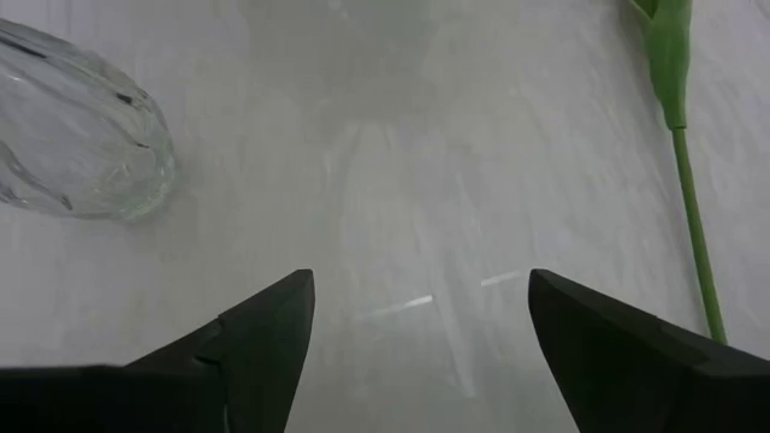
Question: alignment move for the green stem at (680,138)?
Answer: Just 12.2 cm to the right and 2.8 cm up.

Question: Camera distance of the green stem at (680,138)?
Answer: It's 17.3 cm away.

